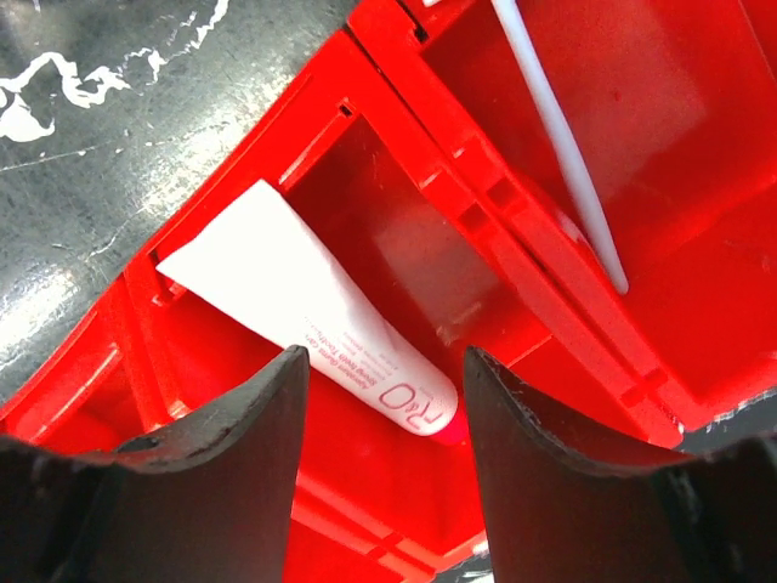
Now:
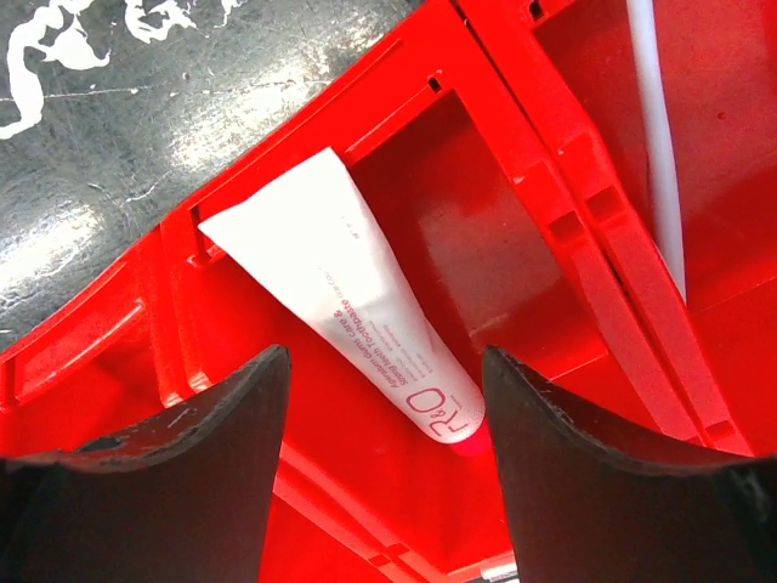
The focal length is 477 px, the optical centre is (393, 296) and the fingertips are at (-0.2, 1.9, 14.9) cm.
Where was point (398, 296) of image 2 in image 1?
[352, 304]
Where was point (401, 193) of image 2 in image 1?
[344, 211]
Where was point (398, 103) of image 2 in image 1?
[317, 131]
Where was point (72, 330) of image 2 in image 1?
[56, 384]
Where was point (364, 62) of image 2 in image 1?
[283, 98]
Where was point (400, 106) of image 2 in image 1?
[318, 133]
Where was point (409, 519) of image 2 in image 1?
[400, 510]
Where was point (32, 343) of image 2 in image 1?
[19, 402]
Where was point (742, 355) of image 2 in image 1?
[677, 309]
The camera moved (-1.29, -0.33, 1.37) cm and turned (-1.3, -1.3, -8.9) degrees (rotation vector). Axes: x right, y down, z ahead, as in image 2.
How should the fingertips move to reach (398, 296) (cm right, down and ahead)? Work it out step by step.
Same point in image 1: (352, 304)
Lens distortion: small
Corrected for the turn = (352, 304) rotated by (1.3, 1.3, 8.9) degrees = (363, 288)
Shift in x = 363 - 398 = -35 px
Pixels from centre = 363 - 393 = -30 px
Depth = (focal length * move right - pixels from centre * move ahead) / shift = (477 * (-1.29) - (-30) * 1.37) / (-35) = (-615.33 - (-41.1)) / (-35) = -574.23 / (-35) = 16.4 cm
Right of the camera = (x - centre x) * depth / focal length = (398 - 393) * 16.4 / 477 = 0.2 cm
Down from the camera = (y - centre y) * depth / focal length = (296 - 296) * 16.4 / 477 = 0.0 cm
From the fingertips = (right, down, depth) - fingertips = (0.2, 0.0, 16.4) - (-0.2, 1.9, 14.9) = (0.4, -1.9, 1.5) cm
Between the fingers? no
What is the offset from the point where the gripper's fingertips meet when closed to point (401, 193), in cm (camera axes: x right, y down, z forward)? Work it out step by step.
Same point in image 1: (344, 211)
Lens distortion: small
Corrected for the turn = (344, 211) rotated by (1.3, 1.3, 8.9) degrees = (369, 194)
Shift in x = 369 - 401 = -32 px
Pixels from centre = 369 - 393 = -24 px
Depth = (focal length * move right - pixels from centre * move ahead) / shift = (477 * (-1.29) - (-24) * 1.37) / (-32) = (-615.33 - (-32.88)) / (-32) = -582.45 / (-32) = 18.2 cm
Right of the camera = (x - centre x) * depth / focal length = (401 - 393) * 18.2 / 477 = 0.3 cm
Down from the camera = (y - centre y) * depth / focal length = (193 - 296) * 18.2 / 477 = -3.9 cm
From the fingertips = (right, down, depth) - fingertips = (0.3, -3.9, 18.2) - (-0.2, 1.9, 14.9) = (0.5, -5.8, 3.3) cm
Between the fingers? no
